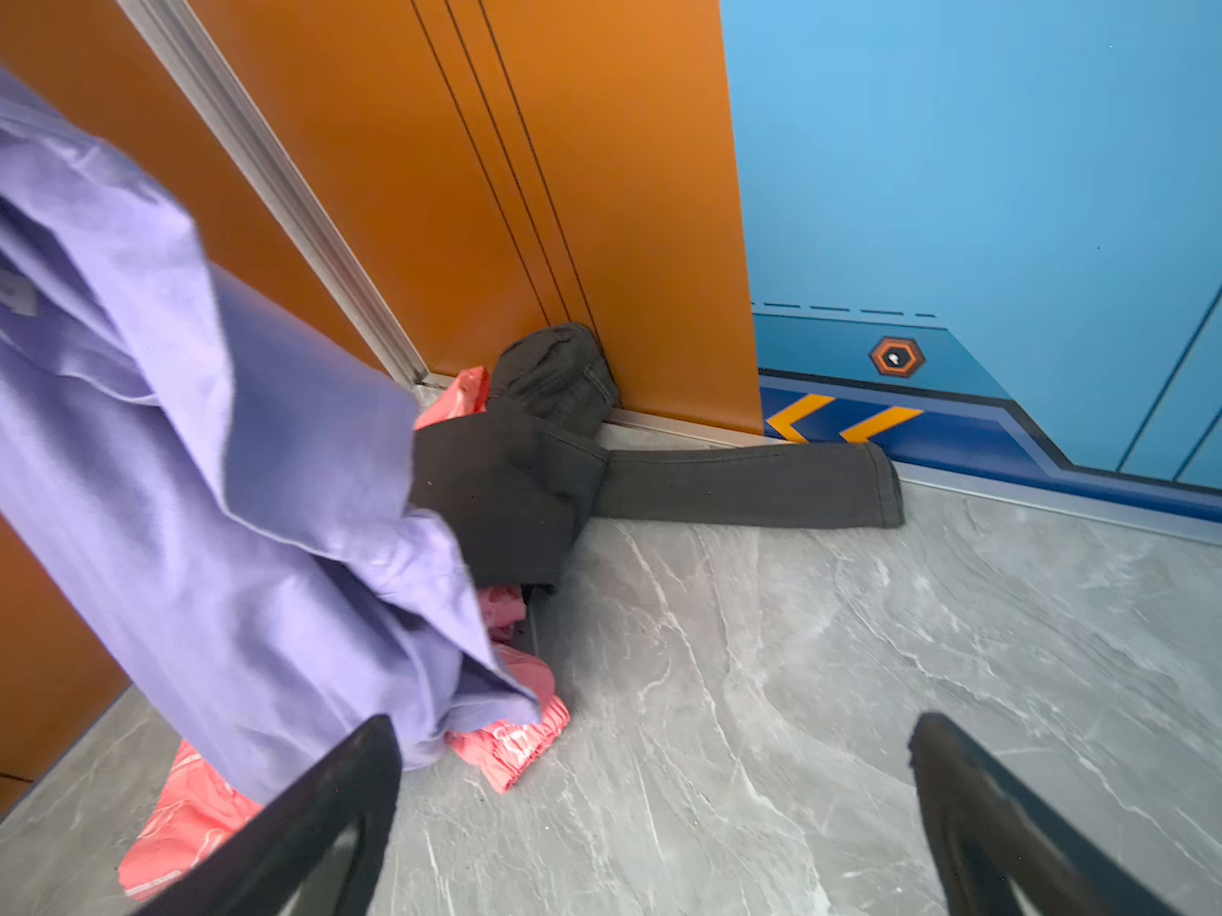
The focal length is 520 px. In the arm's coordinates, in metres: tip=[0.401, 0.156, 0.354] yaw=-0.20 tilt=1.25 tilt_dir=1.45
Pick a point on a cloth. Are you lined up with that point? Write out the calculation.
Cloth: pixel (240, 553)
Spot straight below the gripper: (772, 915)
Gap right in the image ≈ -0.220 m
Gap up in the image ≈ 0.113 m
Image right, in the arm's axes = (cos(yaw), sin(yaw)) = (cos(-0.20), sin(-0.20)) = (0.980, -0.199)
Image up, in the arm's axes = (-sin(yaw), cos(yaw)) = (0.199, 0.980)
Move = gap right × image right + gap up × image up = -0.220 × (0.980, -0.199) + 0.113 × (0.199, 0.980) = (-0.193, 0.155) m
Target = tip + move = (0.401, 0.156) + (-0.193, 0.155) = (0.208, 0.311) m
Length of the move = √((-0.193)² + 0.155²) = 0.248 m
Lined up (within 0.02 m)? 0.248 ≥ 0.02, so no
